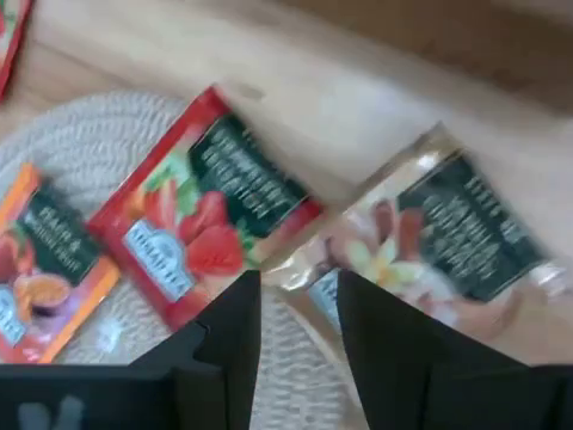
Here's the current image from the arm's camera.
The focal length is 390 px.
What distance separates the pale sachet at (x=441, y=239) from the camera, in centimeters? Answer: 12.9 cm
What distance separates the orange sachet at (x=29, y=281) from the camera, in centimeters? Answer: 15.8 cm
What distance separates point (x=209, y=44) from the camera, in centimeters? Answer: 14.9 cm
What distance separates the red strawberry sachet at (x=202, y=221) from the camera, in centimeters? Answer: 13.7 cm
